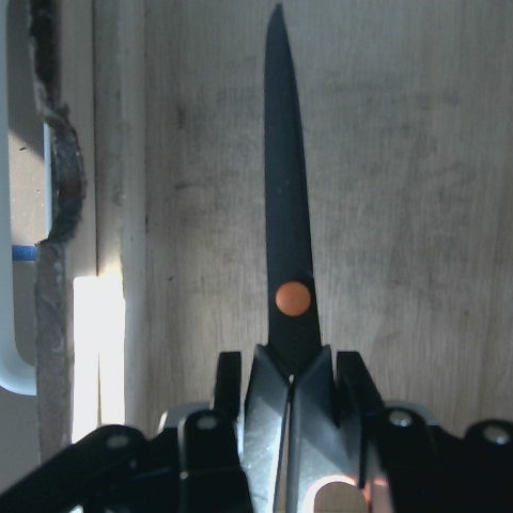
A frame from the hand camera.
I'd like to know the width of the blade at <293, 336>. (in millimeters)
12 millimeters or so.
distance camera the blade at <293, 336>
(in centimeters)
It's about 14.4 centimeters away.
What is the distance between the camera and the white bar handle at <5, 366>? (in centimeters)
Maybe 19.1 centimeters.
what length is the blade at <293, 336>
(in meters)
0.104 meters or so.
